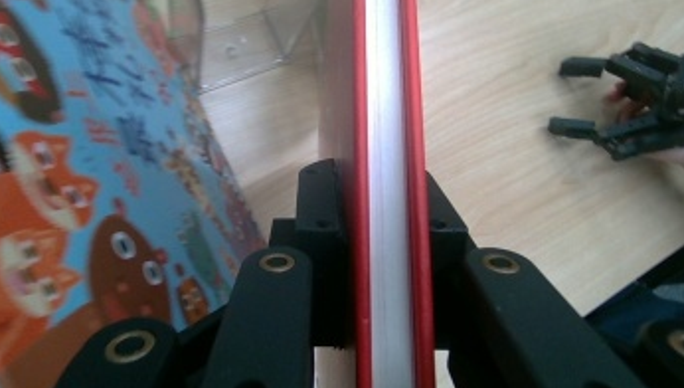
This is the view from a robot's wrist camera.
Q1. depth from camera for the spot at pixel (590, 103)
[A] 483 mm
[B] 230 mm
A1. A

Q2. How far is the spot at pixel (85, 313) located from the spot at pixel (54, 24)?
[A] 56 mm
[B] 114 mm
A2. B

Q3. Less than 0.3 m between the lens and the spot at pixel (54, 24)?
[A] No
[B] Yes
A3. B

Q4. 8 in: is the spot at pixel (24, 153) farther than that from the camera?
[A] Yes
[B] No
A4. B

